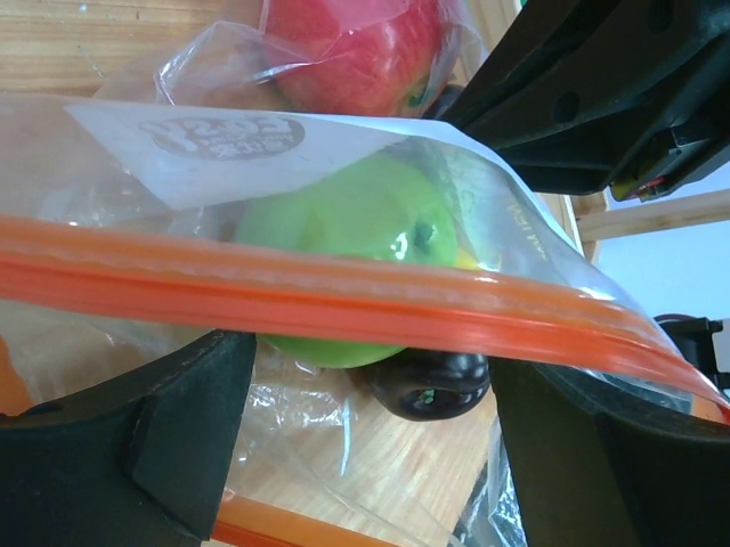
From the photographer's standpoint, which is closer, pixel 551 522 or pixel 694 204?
pixel 551 522

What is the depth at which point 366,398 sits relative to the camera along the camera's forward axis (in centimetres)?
22.0

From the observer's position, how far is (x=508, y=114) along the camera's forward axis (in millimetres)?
139

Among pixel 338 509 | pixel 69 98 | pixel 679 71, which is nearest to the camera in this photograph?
pixel 679 71

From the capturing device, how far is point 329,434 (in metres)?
0.197

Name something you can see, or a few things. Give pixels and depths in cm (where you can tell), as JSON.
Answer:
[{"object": "light green fruit", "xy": [341, 221]}, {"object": "red apple", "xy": [353, 51], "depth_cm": 16.4}]

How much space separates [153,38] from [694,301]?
0.773 m

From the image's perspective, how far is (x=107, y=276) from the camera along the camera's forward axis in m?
0.064

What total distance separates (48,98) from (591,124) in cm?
16.8

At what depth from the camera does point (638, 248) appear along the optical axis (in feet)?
2.238

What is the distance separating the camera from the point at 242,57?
0.180 meters

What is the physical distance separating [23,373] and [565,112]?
16.1cm

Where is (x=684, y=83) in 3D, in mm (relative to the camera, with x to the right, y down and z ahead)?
(75, -46, 105)

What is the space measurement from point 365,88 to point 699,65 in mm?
106

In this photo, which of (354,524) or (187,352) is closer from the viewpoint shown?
(187,352)

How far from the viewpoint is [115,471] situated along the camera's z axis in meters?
0.070

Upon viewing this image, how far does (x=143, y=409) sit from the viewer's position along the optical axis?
7.9 cm

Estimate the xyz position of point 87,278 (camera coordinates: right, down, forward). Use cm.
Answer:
(-4.1, 0.0, 6.4)
